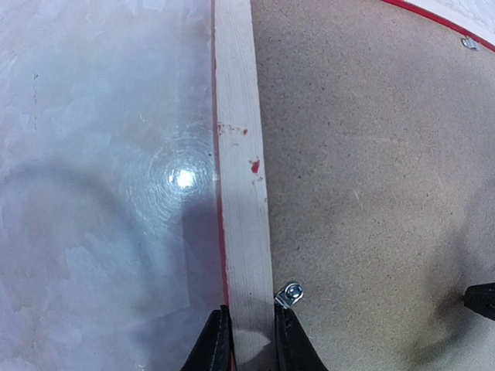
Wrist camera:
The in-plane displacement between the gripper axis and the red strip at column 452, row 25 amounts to 14.2 cm to the right and 13.1 cm up.
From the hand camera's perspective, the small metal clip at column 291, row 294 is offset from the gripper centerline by 0.6 cm up.
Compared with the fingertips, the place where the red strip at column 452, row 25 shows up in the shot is higher.
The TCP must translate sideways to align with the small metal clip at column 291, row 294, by 1.5 cm to the right.
